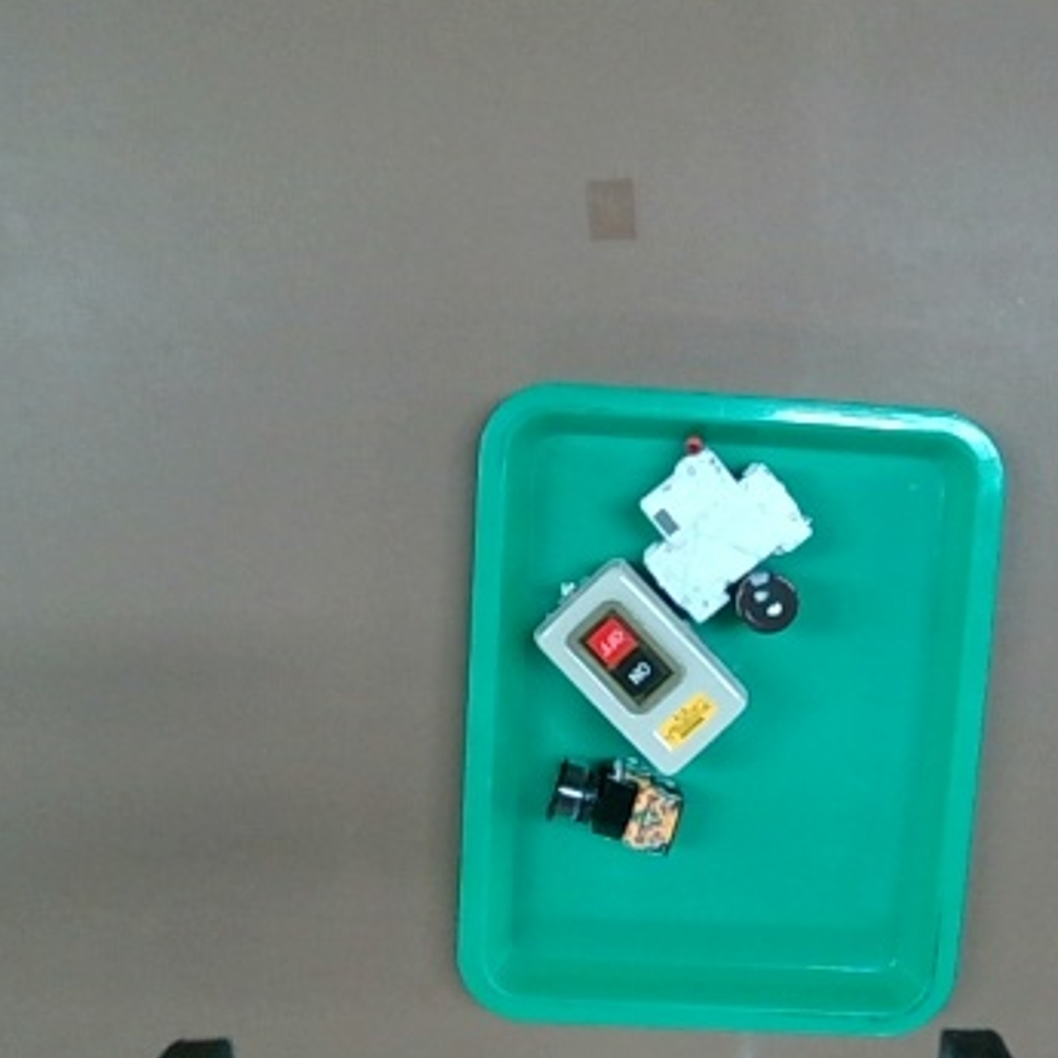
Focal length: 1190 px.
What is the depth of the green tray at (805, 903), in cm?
62.3
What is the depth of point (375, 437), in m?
0.602
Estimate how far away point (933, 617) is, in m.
0.626
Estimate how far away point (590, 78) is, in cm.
58.2
